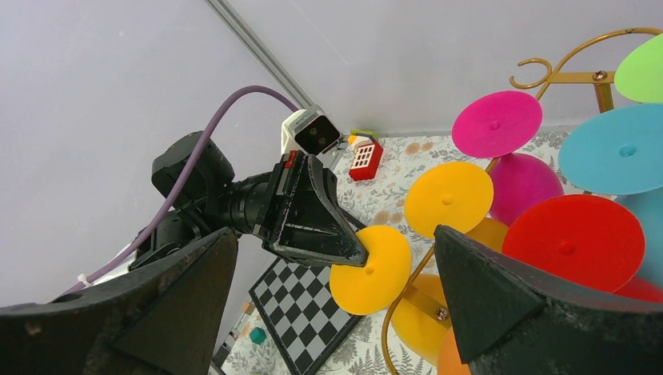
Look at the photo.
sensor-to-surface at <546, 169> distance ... 336 mm
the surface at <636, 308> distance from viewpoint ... 60 mm
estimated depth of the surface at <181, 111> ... 807 mm
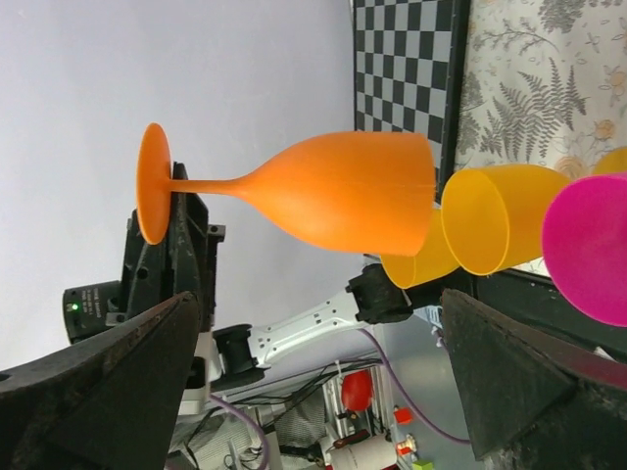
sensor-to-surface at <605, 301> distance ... 237 mm
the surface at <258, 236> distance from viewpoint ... 920 mm
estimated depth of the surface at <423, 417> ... 843 mm
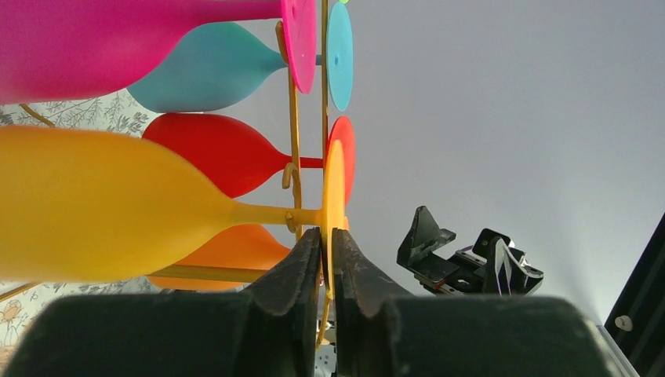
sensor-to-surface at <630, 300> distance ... 2214 mm
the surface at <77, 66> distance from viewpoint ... 147 mm
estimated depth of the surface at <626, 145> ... 642 mm
